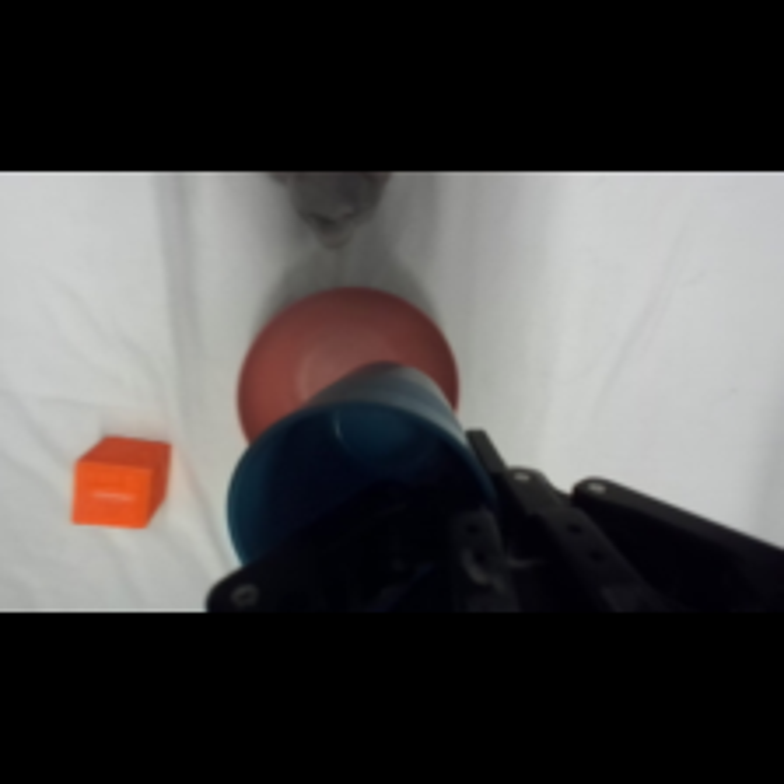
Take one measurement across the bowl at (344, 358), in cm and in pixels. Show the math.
Actual size ≈ 15.8 cm
Edges: (242, 372), (442, 338)
Size in pixels = √((442 - 242)² + (372 - 338)²) = 203 px
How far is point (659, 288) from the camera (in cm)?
41.1
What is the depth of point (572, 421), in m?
0.43
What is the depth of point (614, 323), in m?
0.41
